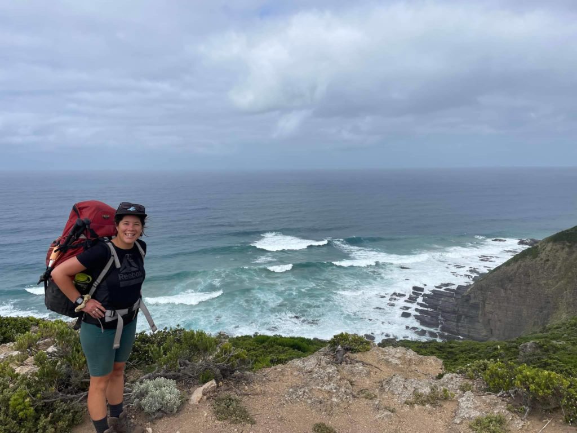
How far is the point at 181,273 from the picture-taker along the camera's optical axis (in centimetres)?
3928

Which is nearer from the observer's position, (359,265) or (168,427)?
(168,427)

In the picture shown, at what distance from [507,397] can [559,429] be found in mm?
1048

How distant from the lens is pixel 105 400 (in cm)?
432

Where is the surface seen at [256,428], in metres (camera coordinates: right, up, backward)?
(-0.53, -3.45, -5.27)

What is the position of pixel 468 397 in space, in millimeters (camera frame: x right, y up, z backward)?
(3622, -3633, -6516)

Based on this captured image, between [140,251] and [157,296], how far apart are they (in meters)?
32.1

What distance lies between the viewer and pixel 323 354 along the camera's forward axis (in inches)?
363

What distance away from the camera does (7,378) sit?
17.3ft

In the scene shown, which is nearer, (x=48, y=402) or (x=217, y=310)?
(x=48, y=402)

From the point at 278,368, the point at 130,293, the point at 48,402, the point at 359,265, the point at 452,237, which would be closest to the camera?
the point at 130,293

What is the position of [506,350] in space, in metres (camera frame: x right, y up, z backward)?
(10.82, -6.63, -16.05)

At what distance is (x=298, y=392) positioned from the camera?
6484 mm

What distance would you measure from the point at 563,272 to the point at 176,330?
3489 centimetres

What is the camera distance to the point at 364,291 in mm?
35750

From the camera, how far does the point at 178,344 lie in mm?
7156

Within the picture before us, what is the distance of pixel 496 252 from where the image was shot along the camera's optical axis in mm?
50344

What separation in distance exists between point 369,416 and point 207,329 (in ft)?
77.8

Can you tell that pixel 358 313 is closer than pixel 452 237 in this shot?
Yes

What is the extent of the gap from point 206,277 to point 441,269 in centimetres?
3048

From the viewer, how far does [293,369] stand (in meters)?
8.02

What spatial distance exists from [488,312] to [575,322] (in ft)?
32.9

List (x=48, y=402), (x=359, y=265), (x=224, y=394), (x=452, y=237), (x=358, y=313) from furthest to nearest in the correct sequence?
(x=452, y=237) > (x=359, y=265) > (x=358, y=313) > (x=224, y=394) > (x=48, y=402)
